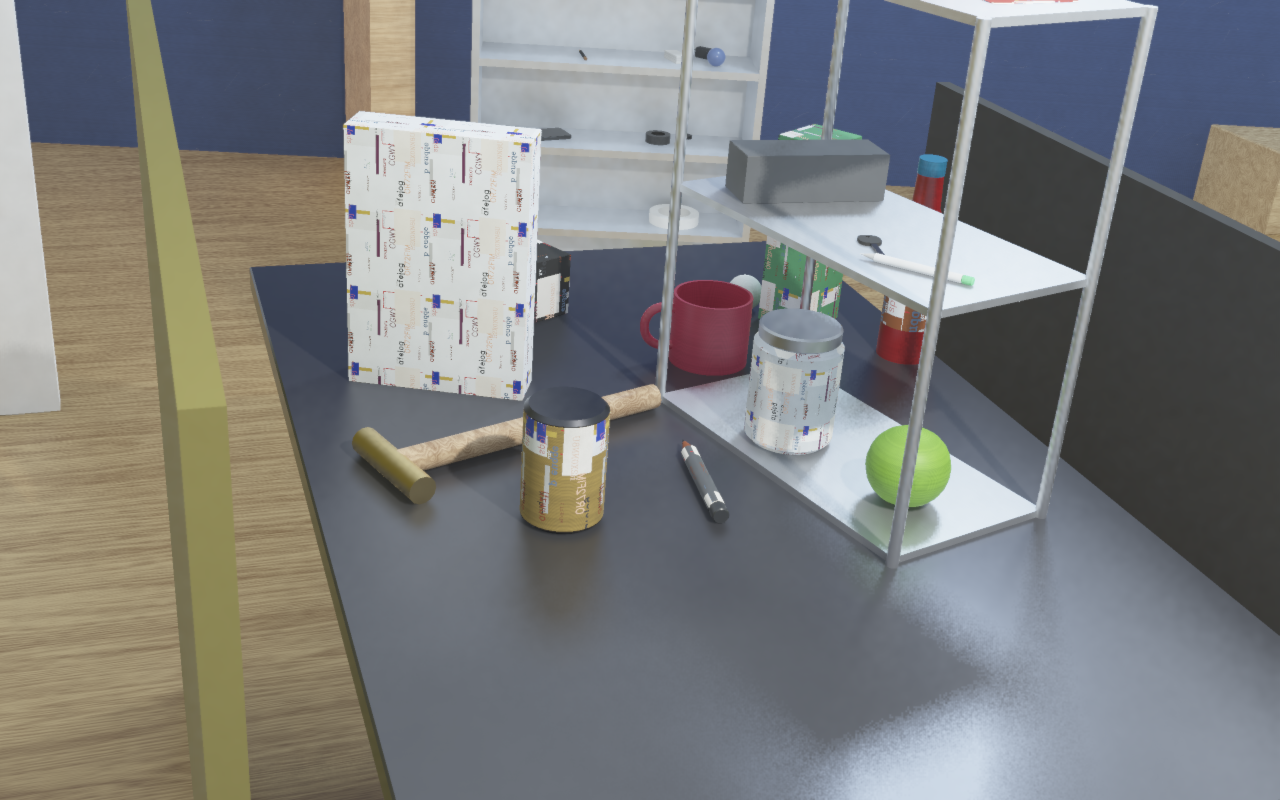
Could you estimate how far the pen near (918, 267) is from the camera?
1.21 meters

Estimate the camera's range to the spot at (411, 218).
1.41 meters

what is distance between the box near (441, 253) and the spot at (155, 658)
0.96 meters

What is the distance between the camera and the block near (806, 171)?
1.36 meters

Is the box near (441, 253) more in the foreground than the spot at (822, 304)? Write 1 for yes and 0 for no.
1

Which lies at a shorter distance from the camera: the spot at (401, 335) or the spot at (155, 658)?
the spot at (401, 335)

closer to camera: the spot at (371, 429) or the spot at (54, 493)?
the spot at (371, 429)

